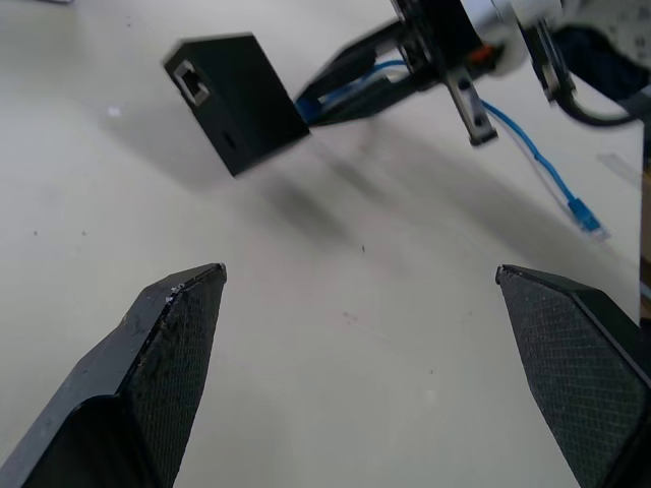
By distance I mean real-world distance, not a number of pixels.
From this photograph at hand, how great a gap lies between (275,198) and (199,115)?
0.172 feet

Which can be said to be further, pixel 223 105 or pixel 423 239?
pixel 423 239

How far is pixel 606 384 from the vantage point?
0.062m

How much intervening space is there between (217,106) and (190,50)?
2.5 centimetres

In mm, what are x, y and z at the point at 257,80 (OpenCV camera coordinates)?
(-33, -79, 191)

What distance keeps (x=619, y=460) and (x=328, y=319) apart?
0.404 feet

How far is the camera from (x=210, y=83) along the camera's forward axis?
175 millimetres

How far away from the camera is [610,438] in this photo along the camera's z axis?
61 millimetres

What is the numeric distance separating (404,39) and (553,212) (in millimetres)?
202

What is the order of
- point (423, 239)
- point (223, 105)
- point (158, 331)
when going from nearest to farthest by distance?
point (158, 331) → point (223, 105) → point (423, 239)

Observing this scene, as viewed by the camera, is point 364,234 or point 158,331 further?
point 364,234

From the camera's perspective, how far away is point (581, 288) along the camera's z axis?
0.074 meters

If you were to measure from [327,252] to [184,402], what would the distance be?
0.129 metres

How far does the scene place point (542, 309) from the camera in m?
0.082

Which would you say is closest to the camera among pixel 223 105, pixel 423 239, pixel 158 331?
pixel 158 331

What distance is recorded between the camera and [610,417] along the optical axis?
0.061 metres

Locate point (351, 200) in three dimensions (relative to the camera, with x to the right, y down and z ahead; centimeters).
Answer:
(1.4, -2.6, 22.9)

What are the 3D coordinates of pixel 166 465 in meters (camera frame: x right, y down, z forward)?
(-0.027, 0.037, 0.068)

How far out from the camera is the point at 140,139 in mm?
187

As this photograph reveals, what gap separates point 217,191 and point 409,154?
152 mm

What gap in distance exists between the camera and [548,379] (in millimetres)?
80

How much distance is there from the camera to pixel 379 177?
0.833ft
